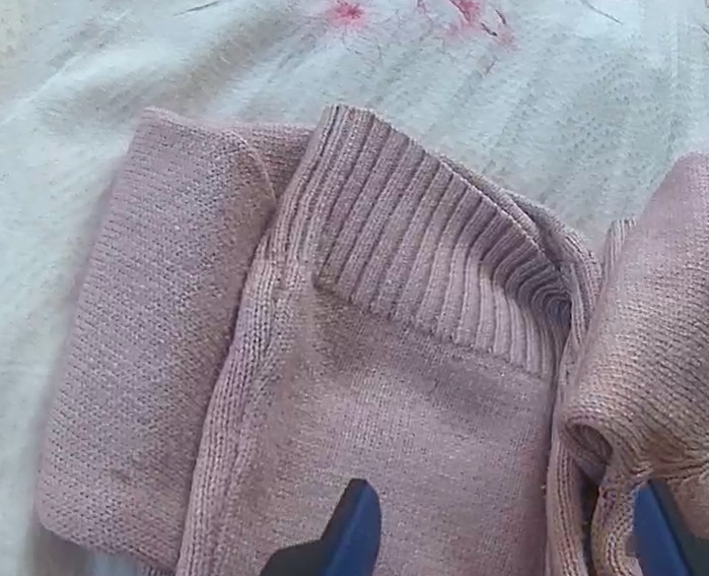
Q1. Is there a pink sweater in this image?
A1. yes

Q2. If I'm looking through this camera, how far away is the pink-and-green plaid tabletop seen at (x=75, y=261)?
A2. There isn't a pink-and-green plaid tabletop in this view.

